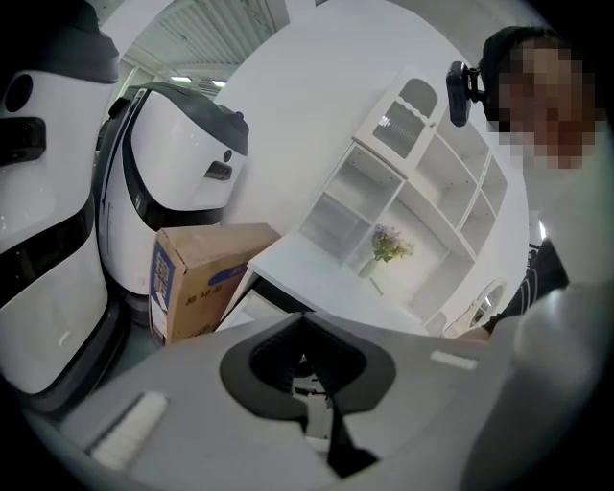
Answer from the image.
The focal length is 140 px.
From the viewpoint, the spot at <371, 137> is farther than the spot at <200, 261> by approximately 0.185 m.
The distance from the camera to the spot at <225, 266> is 0.411 m.
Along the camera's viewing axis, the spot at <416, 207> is 0.683 m out.
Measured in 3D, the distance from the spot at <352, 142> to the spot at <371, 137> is 0.086 m.
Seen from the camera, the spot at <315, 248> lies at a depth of 0.690 m.
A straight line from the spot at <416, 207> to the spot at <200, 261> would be 0.993 m long.
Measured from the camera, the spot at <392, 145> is 0.492 m away.
